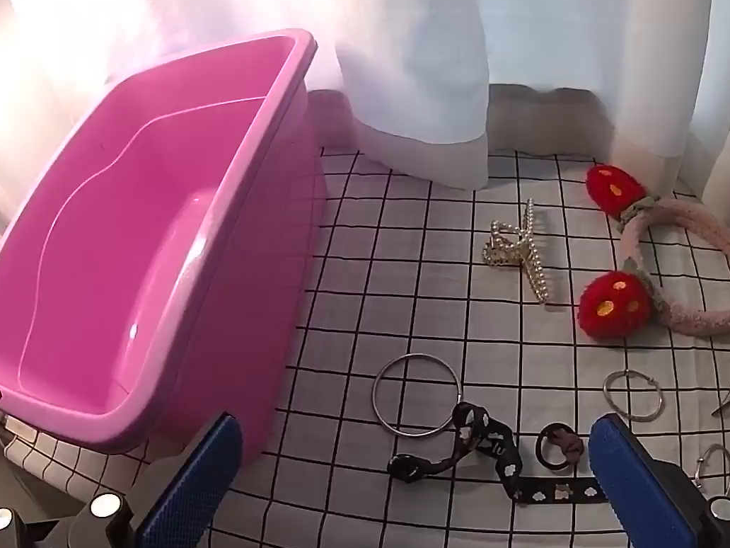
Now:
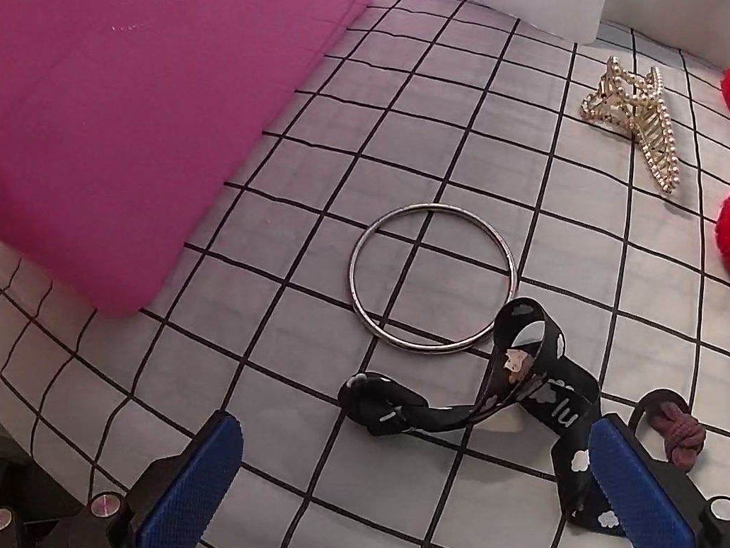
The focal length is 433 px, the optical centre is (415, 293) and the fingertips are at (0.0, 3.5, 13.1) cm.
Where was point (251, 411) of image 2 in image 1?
[344, 488]
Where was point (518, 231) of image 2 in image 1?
[457, 357]
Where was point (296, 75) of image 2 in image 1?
[299, 279]
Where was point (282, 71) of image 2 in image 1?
[293, 286]
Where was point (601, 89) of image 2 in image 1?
[491, 244]
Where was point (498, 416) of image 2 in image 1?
[466, 458]
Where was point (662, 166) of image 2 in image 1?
[538, 286]
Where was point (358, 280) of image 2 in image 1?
[379, 408]
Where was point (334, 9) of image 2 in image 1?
[303, 212]
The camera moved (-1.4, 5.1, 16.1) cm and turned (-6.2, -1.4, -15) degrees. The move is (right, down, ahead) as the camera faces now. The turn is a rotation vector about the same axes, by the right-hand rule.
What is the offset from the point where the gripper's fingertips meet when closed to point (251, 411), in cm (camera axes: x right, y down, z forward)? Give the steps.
Same point in image 1: (344, 488)
Lens distortion: significant, but it mostly cancels in the depth
Corrected for the turn = (344, 488) rotated by (6.2, 1.4, 15) degrees = (317, 412)
Disparity in x = 317 - 251 = 66 px
Pixels from centre = 317 - 415 = -98 px
Depth = (focal length · move right - pixels from centre · move ahead) / disparity = (433 · (-1.4) - (-98) · 16.1) / 66 = (-606.2 - (-1577.8)) / 66 = 971.6 / 66 = 14.7 cm
Right of the camera ≈ -6.1 cm
Down from the camera ≈ 4.3 cm
From the fingertips = (right, down, depth) - fingertips = (-6.1, 4.3, 14.7) - (0.0, 3.5, 13.1) = (-6.1, 0.8, 1.6) cm
Would the fingertips close on that exact spot? no
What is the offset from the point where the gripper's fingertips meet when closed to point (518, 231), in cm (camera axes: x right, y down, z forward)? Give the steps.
Same point in image 1: (457, 357)
Lens distortion: small
Corrected for the turn = (457, 357) rotated by (6.2, 1.4, 15) degrees = (455, 320)
Disparity in y = 320 - 231 = 89 px
Pixels from centre = 320 - 293 = 27 px
Depth = (focal length · move down - pixels from centre · move ahead) / disparity = (433 · 5.1 - 27 · 16.1) / 89 = (2208.3 - 434.7) / 89 = 1773.6 / 89 = 19.9 cm
Right of the camera ≈ 4.9 cm
Down from the camera ≈ -3.0 cm
From the fingertips = (right, down, depth) - fingertips = (4.9, -3.0, 19.9) - (0.0, 3.5, 13.1) = (4.9, -6.5, 6.8) cm
Would the fingertips close on that exact spot? no
